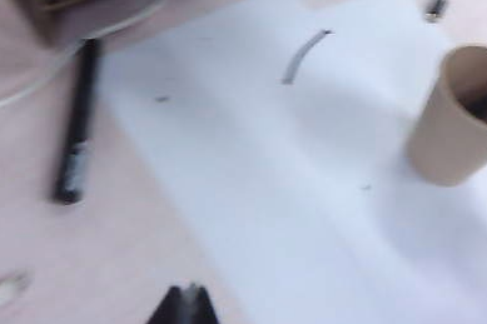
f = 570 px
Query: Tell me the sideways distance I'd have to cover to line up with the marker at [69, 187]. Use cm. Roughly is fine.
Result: left by 11cm
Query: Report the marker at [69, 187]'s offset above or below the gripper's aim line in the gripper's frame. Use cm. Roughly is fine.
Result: down by 17cm
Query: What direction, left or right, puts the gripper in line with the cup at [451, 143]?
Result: right
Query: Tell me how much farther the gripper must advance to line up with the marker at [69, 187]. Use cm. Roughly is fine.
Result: 23cm
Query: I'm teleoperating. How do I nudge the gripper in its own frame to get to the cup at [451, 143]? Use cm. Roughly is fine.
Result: right by 15cm, down by 14cm, forward by 25cm
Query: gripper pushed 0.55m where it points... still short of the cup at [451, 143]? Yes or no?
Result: no
